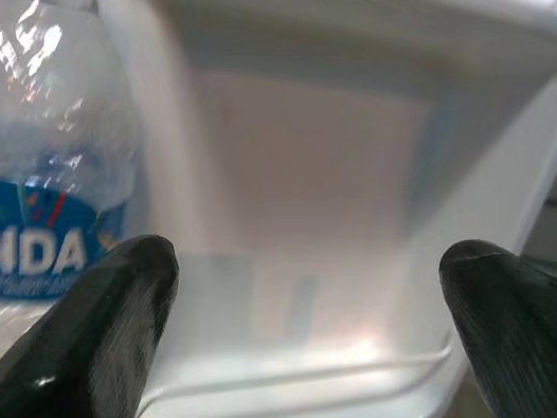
farther from viewpoint pixel (129, 69) vs pixel (41, 126) ... pixel (129, 69)
Distance (pixel (401, 187), pixel (27, 264)) ... 190 mm
farther one between pixel (57, 155) and pixel (319, 105) ... pixel (319, 105)
proximity winner pixel (277, 406) vs pixel (27, 264) ... pixel (27, 264)
